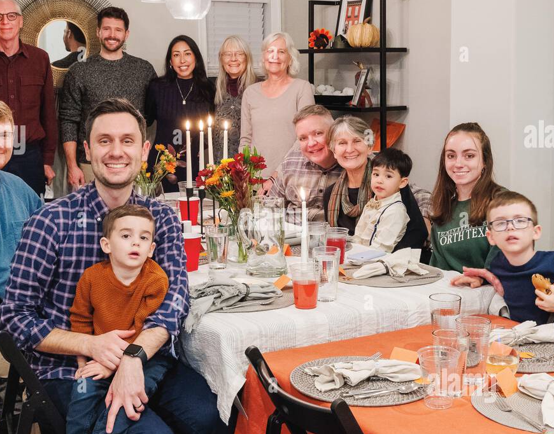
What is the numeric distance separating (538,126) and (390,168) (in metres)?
0.90

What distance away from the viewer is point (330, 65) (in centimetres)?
555

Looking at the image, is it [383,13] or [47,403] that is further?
[383,13]

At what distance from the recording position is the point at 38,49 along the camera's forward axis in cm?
492

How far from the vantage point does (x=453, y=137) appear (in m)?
3.04

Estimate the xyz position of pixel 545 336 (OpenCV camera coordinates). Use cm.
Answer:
(66, 29, 194)

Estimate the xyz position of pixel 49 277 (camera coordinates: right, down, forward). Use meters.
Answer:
(-0.62, 0.16, 2.15)

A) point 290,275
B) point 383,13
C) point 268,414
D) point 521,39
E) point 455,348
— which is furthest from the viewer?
point 383,13

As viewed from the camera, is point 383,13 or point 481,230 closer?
point 481,230

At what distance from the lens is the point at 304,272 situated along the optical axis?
222 centimetres

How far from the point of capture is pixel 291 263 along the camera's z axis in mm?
2699

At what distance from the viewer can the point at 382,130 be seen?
4.74 metres

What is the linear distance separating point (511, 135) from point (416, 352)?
191cm

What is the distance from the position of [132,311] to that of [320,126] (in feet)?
6.38

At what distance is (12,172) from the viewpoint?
4818 millimetres

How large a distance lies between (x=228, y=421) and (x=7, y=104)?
3.35 meters

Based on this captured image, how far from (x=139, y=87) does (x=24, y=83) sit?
71 cm

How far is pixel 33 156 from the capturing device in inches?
192

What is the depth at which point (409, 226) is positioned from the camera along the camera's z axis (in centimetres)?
317

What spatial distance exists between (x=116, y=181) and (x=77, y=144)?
3111mm

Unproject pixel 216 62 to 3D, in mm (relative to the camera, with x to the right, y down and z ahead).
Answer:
(-449, -1139, 5899)

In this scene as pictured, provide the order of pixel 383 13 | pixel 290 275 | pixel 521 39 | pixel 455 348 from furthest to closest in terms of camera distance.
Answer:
pixel 383 13, pixel 521 39, pixel 290 275, pixel 455 348

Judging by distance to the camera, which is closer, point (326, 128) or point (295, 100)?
point (326, 128)
